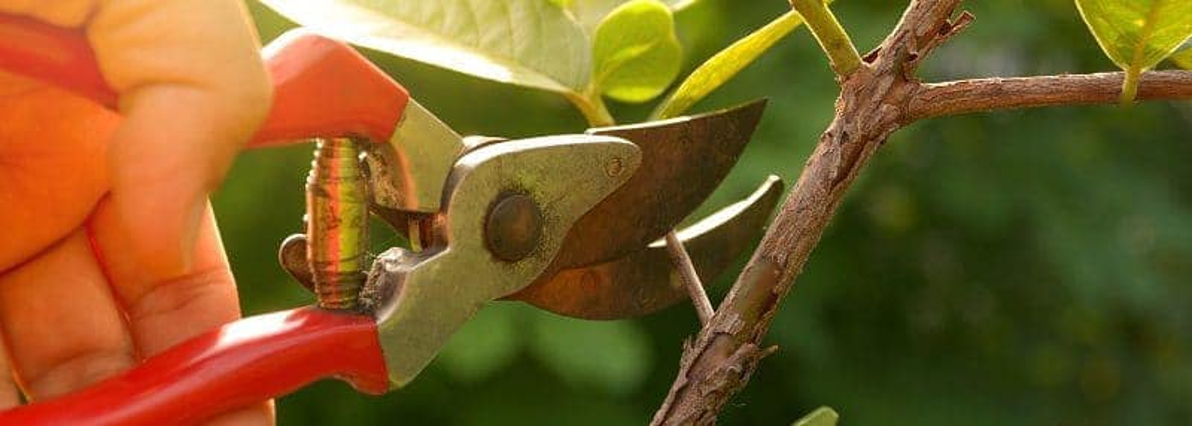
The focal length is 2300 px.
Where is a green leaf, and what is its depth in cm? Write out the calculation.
Pixel: (726, 66)
Edges: (653, 118), (797, 14)
Span in the image = sqrt((797 - 653)**2 + (118 - 14)**2) = 178 px
Actual span ~ 3.2 cm
Depth = focal length * actual span / span in the image = 2300 * 3.2 / 178 = 41.3 cm
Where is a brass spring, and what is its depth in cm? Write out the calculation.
Pixel: (337, 224)
Edges: (335, 139), (337, 309)
Span in the image = sqrt((337 - 335)**2 + (309 - 139)**2) = 170 px
Actual span ~ 2.8 cm
Depth = focal length * actual span / span in the image = 2300 * 2.8 / 170 = 37.9 cm
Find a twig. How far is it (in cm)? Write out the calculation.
Pixel: (689, 277)
Edges: (669, 233), (707, 323)
Span in the image = sqrt((707 - 669)**2 + (323 - 233)**2) = 98 px
Actual span ~ 1.8 cm
Depth = focal length * actual span / span in the image = 2300 * 1.8 / 98 = 42.2 cm
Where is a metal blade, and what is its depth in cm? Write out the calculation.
Pixel: (656, 268)
Edges: (513, 298), (781, 194)
Span in the image = sqrt((781 - 513)**2 + (298 - 194)**2) = 287 px
Actual span ~ 5.3 cm
Depth = focal length * actual span / span in the image = 2300 * 5.3 / 287 = 42.5 cm
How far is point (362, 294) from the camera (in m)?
0.379
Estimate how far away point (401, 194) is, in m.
0.377
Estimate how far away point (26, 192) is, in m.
0.395
